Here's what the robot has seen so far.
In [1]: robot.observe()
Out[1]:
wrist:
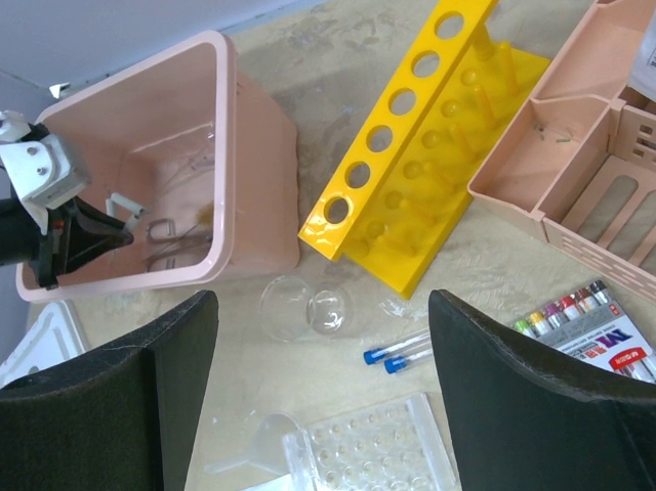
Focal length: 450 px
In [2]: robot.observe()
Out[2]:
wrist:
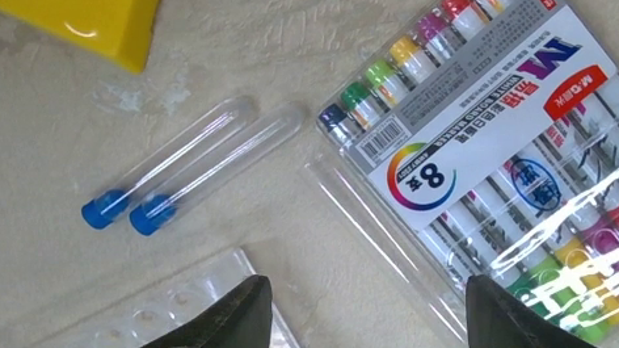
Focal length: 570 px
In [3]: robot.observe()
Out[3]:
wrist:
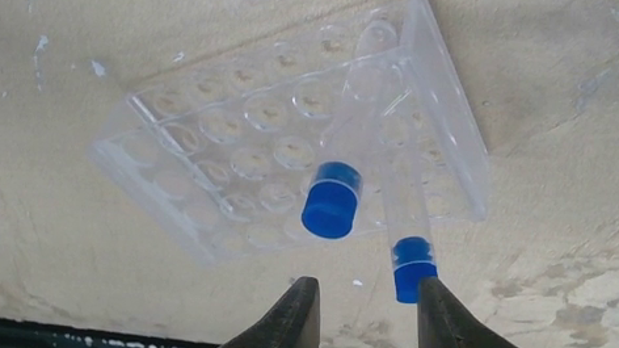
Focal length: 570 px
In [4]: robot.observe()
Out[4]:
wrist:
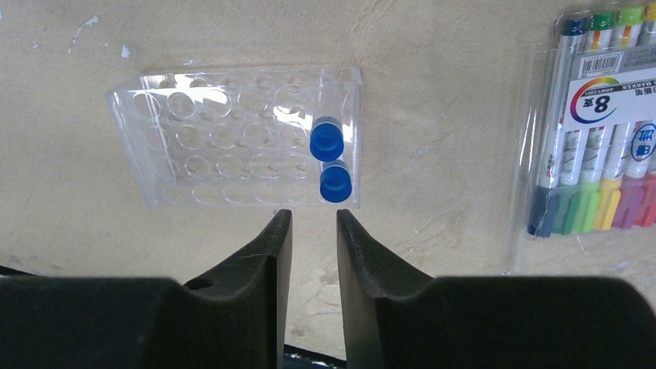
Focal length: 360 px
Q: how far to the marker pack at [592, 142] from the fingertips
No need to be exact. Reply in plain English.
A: The gap is 17 centimeters.
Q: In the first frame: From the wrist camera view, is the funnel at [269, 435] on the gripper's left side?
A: Yep.
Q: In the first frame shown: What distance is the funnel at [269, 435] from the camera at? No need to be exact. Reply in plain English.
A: The funnel at [269, 435] sits about 45 centimeters away.
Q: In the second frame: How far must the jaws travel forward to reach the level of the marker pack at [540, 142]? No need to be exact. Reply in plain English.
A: The marker pack at [540, 142] is 7 centimeters ahead.
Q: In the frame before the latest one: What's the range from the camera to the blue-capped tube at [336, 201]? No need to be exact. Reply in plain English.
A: About 13 centimeters.
